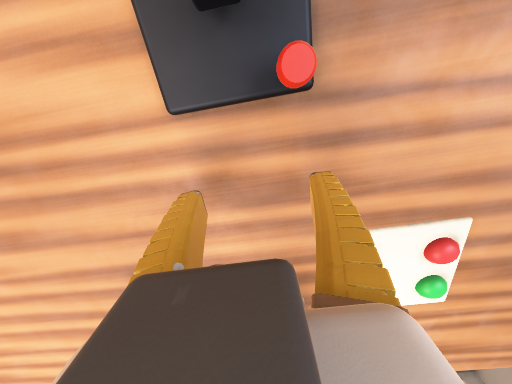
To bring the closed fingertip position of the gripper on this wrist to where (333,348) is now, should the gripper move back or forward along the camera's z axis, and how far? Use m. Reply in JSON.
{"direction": "back", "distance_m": 0.132}

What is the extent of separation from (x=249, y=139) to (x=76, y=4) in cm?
16.2

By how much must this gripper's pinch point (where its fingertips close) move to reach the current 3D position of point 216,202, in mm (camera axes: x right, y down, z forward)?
(-44, 7, 39)

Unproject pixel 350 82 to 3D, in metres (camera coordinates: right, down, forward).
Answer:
(0.080, -0.093, 0.160)

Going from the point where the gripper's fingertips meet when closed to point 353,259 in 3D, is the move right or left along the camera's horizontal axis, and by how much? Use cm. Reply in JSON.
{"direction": "right", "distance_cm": 3.6}

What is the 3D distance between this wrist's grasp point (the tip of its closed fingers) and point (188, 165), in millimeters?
79

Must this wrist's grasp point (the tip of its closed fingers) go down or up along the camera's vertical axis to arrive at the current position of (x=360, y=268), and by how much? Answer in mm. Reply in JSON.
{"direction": "down", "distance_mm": 22}

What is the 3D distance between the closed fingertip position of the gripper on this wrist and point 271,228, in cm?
6.7

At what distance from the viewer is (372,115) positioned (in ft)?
0.56

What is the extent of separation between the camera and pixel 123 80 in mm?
162

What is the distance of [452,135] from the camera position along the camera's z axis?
17.7cm

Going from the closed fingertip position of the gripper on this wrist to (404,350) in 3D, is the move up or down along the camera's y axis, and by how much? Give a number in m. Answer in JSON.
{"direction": "down", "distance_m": 0.026}

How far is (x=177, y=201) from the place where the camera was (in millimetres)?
149

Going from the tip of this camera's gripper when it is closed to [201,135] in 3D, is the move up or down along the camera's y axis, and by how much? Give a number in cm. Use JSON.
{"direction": "up", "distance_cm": 5.8}

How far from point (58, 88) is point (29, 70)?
0.02 meters

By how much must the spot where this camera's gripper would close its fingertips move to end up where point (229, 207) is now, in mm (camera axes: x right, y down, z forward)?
(-30, 13, 41)

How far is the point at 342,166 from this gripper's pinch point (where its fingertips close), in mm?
94

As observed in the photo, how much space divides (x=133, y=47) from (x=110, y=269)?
258 millimetres

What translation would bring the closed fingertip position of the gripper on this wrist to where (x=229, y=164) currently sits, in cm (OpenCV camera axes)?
(-2.7, -3.2, 2.1)

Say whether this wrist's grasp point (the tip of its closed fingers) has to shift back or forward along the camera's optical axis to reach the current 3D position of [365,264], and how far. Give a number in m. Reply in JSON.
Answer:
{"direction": "back", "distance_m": 0.102}
